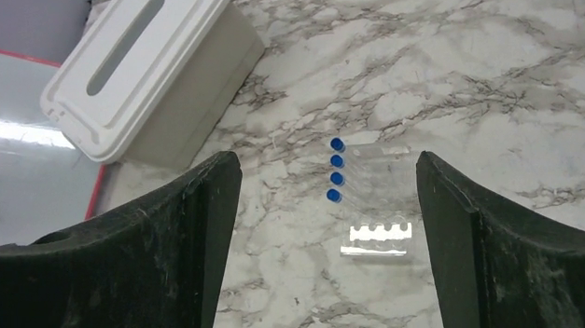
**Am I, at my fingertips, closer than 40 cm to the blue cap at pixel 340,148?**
Yep

